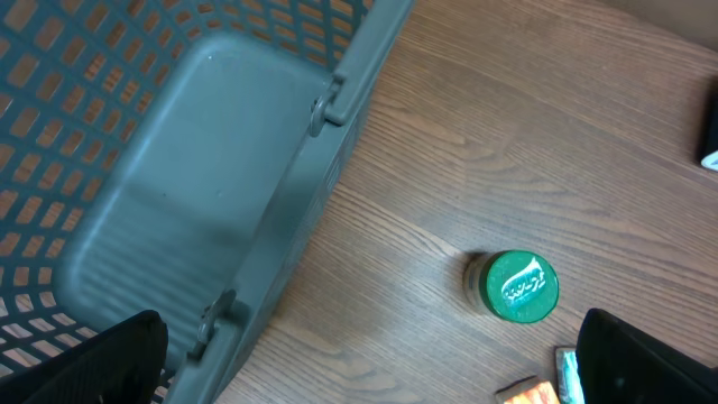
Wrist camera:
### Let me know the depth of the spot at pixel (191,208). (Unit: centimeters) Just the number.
41.9

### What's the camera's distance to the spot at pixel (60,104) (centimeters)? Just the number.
31.9

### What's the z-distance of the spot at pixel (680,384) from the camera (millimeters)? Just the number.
62

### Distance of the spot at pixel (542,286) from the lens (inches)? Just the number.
12.7

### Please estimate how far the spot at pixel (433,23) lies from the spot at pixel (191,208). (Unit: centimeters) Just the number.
37.8

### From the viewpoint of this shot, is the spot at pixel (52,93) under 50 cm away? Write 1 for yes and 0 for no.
1

